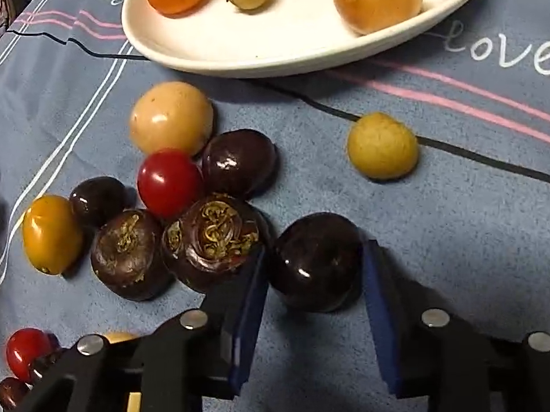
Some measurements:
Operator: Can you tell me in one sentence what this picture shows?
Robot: A black gripper is closing around a dark, glossy round fruit, with other small, colorful fruits and a white dish nearby.
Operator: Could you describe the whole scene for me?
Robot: Small round and oval fruits in dark purple, red, yellow and tan are scattered on a blue-grey cloth, with a white dish holding a few more at the top. A black gripper reaches in from the bottom with its two fingers on either side of a shiny dark fruit. The cloth is decorated with pink, black and white lines and some white lettering.
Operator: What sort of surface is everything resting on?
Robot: Everything rests on a blue-grey cloth with pink, black and white lines.
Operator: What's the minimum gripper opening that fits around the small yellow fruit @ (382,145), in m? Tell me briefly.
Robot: The small yellow fruit @ (382,145) has a width of 0.030m.
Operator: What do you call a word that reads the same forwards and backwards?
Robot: A palindrome
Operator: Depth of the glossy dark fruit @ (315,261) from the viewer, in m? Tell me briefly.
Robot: From where the picture was taken, the glossy dark fruit @ (315,261) is about 0.111m away.
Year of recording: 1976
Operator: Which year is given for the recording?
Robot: The year given is 1976.
